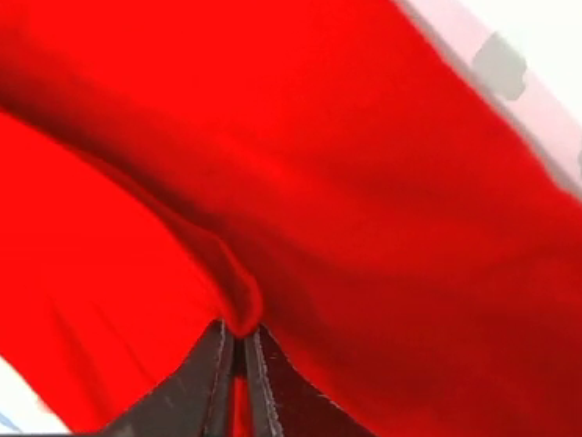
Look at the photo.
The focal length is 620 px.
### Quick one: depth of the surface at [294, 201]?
~0.158 m

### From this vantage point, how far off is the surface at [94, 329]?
~0.206 m

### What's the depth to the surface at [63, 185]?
~0.178 m

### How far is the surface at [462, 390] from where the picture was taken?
~0.161 m

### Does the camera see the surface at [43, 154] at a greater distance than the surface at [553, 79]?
Yes

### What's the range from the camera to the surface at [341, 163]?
~0.152 m

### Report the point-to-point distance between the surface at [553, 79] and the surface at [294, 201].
~0.064 m

